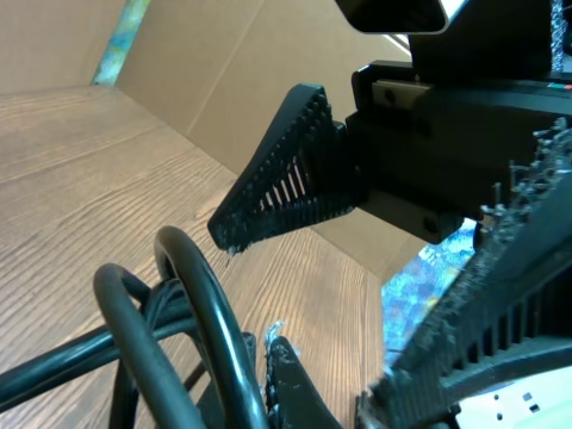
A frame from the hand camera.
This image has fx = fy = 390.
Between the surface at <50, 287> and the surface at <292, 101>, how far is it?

15.2 inches.

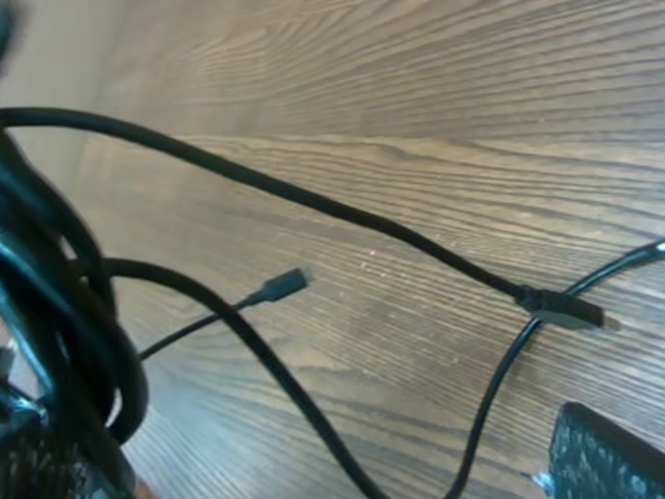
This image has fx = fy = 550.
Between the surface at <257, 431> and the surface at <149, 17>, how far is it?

26.8 inches.

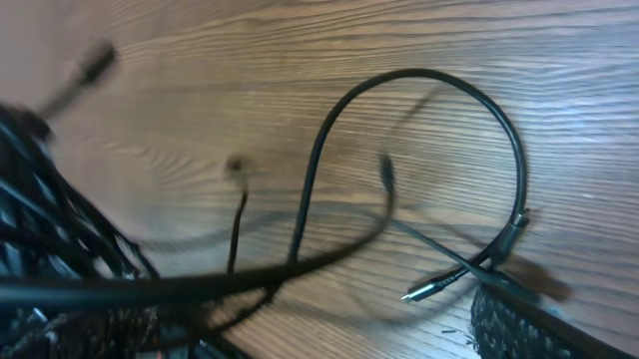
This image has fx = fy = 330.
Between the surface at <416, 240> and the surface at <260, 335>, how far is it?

8.3 inches.

